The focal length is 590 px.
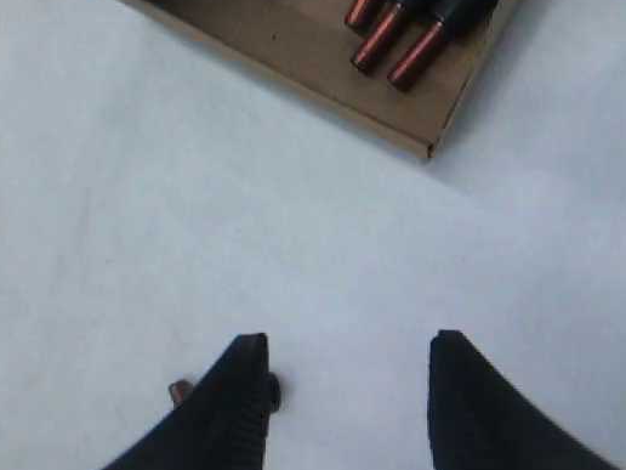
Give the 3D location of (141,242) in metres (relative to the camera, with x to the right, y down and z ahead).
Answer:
(-0.082, 0.003, 0.293)

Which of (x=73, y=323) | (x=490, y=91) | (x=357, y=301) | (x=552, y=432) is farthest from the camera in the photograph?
(x=73, y=323)

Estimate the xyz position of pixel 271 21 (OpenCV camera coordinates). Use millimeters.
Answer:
(-18, -92, 254)

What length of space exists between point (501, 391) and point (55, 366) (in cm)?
27.0

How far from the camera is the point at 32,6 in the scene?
0.951 feet

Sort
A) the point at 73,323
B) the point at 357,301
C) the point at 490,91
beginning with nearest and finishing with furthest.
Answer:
the point at 490,91 → the point at 357,301 → the point at 73,323

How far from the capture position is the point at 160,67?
280 mm

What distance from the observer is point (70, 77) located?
290mm

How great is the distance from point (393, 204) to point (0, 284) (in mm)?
200

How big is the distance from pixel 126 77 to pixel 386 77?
12.5 cm

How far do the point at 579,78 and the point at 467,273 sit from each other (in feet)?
0.308

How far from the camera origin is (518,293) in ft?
0.849

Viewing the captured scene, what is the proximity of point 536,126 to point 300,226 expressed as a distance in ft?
0.368

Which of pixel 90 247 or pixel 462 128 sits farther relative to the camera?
pixel 90 247

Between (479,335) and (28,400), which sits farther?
(28,400)

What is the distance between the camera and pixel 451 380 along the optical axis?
0.100 m

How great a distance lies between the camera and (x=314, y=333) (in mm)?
281

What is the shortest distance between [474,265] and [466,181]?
0.121ft

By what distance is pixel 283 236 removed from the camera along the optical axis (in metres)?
0.278

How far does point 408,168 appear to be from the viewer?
0.256m

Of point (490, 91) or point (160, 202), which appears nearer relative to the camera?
point (490, 91)

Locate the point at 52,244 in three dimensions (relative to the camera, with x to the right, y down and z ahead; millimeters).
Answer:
(-127, 4, 303)

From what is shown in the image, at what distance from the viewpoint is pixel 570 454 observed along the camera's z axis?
3.09 inches
